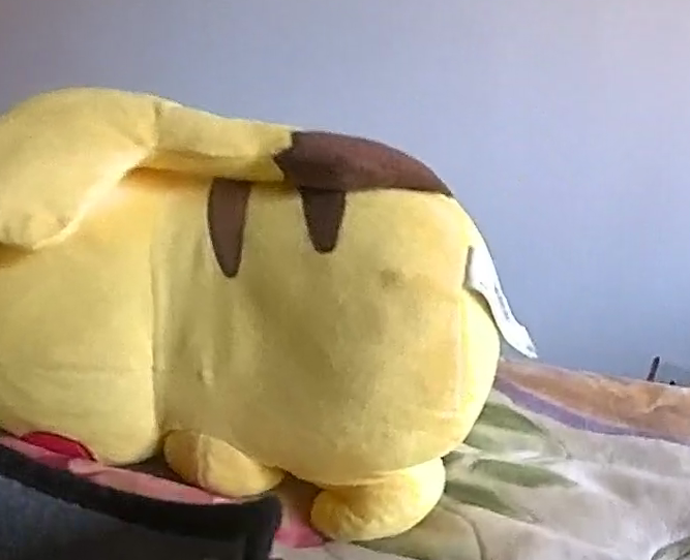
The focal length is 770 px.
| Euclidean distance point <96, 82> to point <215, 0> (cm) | 32 |
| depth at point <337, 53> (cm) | 142 |
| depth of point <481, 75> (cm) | 137 |
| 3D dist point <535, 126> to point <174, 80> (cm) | 71 |
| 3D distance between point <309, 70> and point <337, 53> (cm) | 6 |
